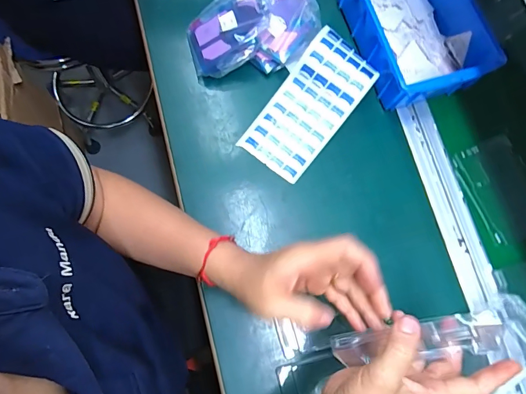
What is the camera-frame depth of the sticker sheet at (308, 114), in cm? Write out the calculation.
Opposite edges: (354, 49), (267, 167)
Actual size parallel to the image plane ≈ 18.2 cm
Size in pixels = sqrt((354 - 267)^2 + (167 - 49)^2) = 147 px
Focal length ≈ 380 px
Distance from the camera = focal length * actual size / size in pixels = 380 * 18.2 / 147 = 47.0 cm
